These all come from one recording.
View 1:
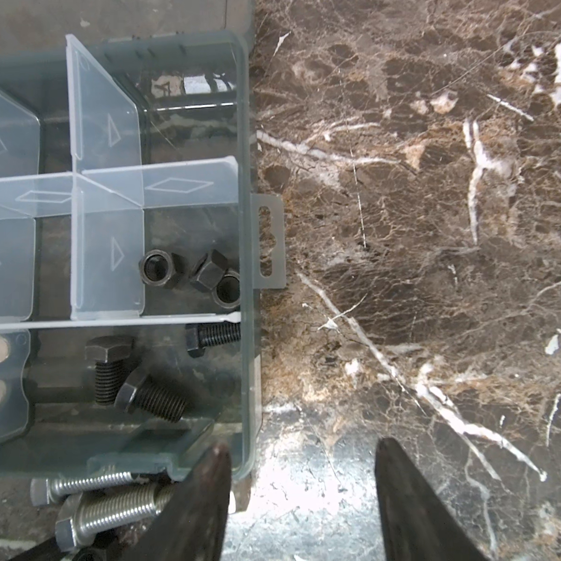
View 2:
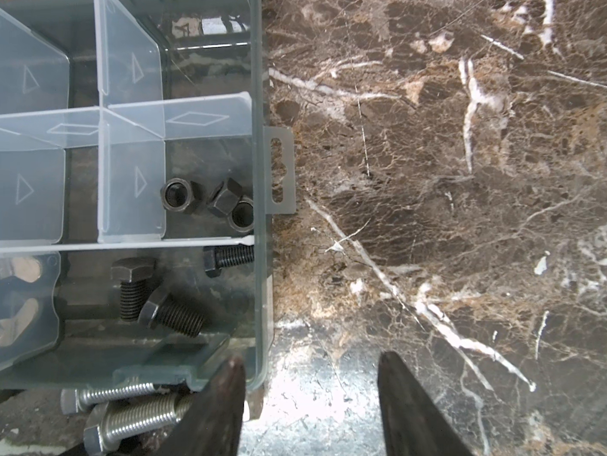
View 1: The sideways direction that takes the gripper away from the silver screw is right.
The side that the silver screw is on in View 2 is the left.
